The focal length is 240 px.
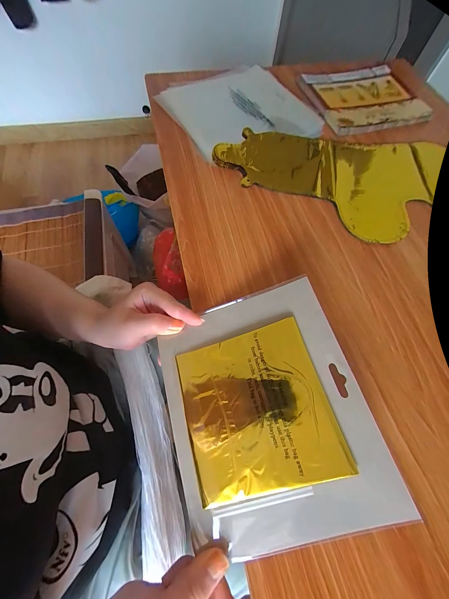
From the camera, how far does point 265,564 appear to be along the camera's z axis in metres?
0.177

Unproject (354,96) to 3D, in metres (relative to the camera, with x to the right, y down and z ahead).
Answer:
(0.227, -0.355, 0.415)

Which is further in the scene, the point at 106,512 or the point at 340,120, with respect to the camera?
the point at 340,120

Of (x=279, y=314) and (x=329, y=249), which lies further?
(x=329, y=249)

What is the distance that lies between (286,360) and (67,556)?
31.6 centimetres

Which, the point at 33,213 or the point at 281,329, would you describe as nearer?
the point at 281,329

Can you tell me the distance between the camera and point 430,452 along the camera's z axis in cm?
20.8

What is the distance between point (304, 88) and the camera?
0.424 metres

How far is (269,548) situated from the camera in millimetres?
175

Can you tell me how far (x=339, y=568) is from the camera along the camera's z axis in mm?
176

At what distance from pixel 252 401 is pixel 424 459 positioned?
0.520 feet

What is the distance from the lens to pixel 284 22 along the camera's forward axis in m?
1.113

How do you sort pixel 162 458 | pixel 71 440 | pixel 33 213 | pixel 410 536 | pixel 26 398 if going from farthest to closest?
pixel 33 213, pixel 162 458, pixel 71 440, pixel 26 398, pixel 410 536

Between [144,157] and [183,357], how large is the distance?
1139 mm

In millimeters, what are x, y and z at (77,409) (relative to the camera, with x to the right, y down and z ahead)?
(-190, 142, 308)

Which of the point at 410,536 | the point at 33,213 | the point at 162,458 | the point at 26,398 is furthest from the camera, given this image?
the point at 33,213

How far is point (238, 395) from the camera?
0.683ft

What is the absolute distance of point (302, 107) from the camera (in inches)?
15.06

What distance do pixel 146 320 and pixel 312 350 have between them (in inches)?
6.39

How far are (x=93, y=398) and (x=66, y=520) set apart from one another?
0.422 feet

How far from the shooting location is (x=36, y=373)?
25.2 centimetres

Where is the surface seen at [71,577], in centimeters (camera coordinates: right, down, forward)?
(-16.8, 30.4, 26.0)

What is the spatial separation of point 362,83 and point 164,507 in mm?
778
